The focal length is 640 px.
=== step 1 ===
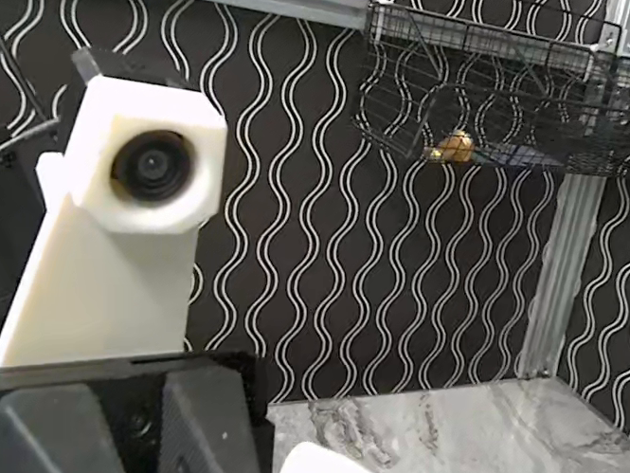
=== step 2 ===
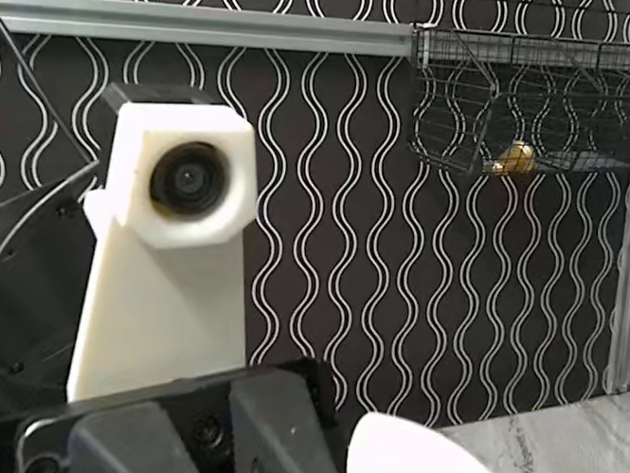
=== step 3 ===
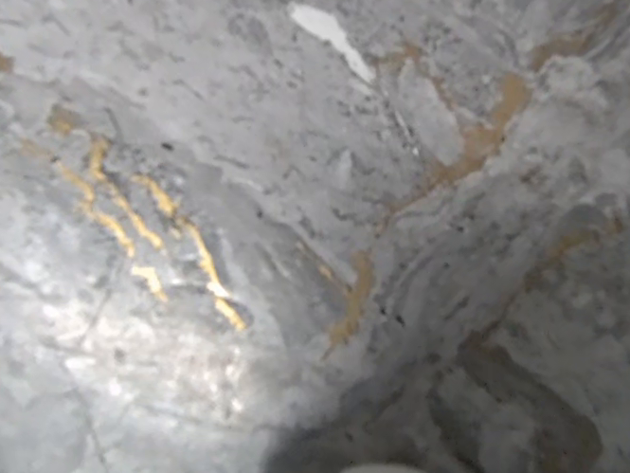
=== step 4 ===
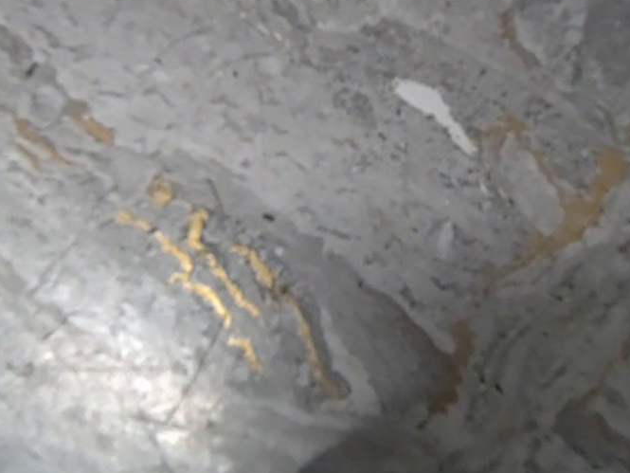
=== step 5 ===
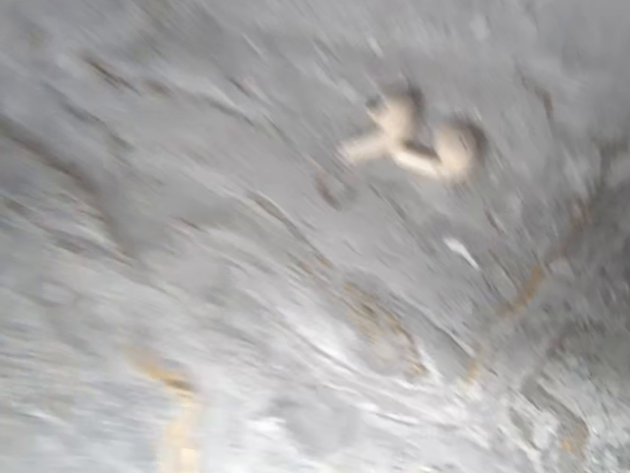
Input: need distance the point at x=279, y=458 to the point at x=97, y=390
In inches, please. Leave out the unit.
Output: 2.9
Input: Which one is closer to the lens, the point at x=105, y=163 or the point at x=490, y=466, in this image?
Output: point at x=490, y=466
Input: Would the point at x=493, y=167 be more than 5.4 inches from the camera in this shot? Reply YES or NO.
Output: YES
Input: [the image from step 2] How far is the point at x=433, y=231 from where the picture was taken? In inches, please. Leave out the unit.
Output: 28.2
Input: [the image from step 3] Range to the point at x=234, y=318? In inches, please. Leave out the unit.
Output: 3.9
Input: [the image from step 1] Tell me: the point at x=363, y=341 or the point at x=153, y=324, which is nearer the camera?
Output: point at x=153, y=324
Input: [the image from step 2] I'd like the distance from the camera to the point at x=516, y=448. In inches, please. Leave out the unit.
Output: 26.3
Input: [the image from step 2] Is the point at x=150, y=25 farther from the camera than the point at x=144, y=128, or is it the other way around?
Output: point at x=150, y=25
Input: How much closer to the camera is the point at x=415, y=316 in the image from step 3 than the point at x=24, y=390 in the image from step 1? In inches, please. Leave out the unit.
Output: 2.6
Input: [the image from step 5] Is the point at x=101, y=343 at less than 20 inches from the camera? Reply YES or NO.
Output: YES
